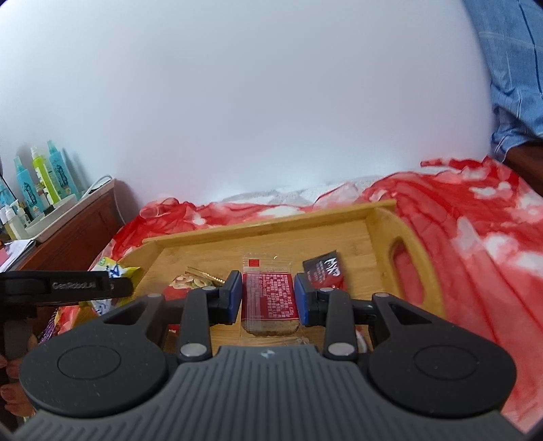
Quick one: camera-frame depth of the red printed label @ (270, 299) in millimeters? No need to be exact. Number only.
129

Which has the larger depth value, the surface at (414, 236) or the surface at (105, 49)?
surface at (105, 49)

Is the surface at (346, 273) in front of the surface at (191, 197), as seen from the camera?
yes

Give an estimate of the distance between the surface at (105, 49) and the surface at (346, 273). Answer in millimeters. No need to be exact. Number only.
726

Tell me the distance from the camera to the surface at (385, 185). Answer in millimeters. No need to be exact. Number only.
392

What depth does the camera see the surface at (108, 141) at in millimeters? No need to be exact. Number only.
574

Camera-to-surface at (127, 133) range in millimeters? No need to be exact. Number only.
556

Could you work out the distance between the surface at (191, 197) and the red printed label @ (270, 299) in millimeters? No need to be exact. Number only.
537

